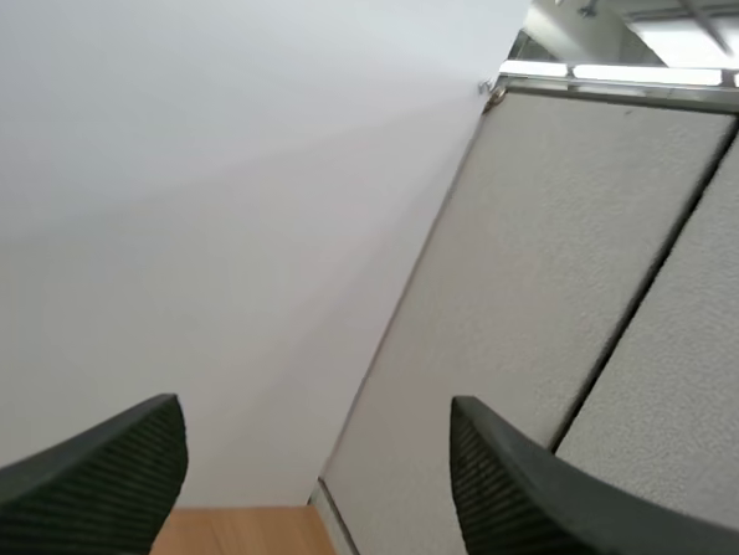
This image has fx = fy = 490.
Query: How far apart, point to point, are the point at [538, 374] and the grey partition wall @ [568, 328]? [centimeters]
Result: 5.4 centimeters.
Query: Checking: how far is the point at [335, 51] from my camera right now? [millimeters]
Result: 491 millimeters.
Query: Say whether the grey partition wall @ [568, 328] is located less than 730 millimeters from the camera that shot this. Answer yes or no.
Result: Yes.
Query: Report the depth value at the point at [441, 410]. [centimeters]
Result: 55.8 centimeters.
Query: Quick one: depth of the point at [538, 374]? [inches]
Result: 18.4 inches.
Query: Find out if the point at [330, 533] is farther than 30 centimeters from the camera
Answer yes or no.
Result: Yes.
